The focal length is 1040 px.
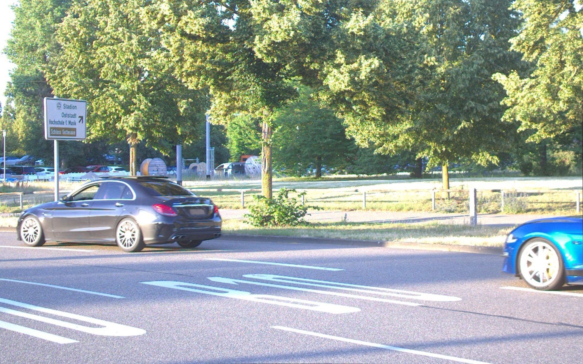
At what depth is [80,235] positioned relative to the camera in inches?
809

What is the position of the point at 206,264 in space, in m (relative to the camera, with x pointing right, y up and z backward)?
(-1.32, -1.35, -16.45)

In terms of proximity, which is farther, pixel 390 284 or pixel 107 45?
pixel 107 45

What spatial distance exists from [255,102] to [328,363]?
66.5ft

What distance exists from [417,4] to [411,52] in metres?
5.94

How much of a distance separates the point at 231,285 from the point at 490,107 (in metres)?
17.9

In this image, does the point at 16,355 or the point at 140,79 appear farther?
the point at 140,79

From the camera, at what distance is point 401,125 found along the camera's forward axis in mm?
31899

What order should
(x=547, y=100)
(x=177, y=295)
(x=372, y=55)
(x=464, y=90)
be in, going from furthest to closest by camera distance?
(x=464, y=90) > (x=372, y=55) > (x=547, y=100) > (x=177, y=295)

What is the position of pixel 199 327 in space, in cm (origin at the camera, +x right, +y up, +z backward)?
(-85, -141, -984)

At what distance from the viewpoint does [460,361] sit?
820 cm

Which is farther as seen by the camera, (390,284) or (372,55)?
(372,55)

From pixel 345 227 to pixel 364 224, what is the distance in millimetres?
633

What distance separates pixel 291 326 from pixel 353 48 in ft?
51.0

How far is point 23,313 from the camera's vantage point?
10.8 m

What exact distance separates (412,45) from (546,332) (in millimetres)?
16410

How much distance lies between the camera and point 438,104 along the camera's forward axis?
3103 cm

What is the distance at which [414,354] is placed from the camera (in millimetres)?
8584

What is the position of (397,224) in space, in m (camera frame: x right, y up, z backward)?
(2.63, -1.12, -25.19)

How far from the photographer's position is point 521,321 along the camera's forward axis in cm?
1052

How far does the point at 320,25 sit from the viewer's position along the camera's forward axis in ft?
80.7

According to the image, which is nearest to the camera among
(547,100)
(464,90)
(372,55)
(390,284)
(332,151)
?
(390,284)

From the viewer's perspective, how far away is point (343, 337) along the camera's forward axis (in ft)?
30.5
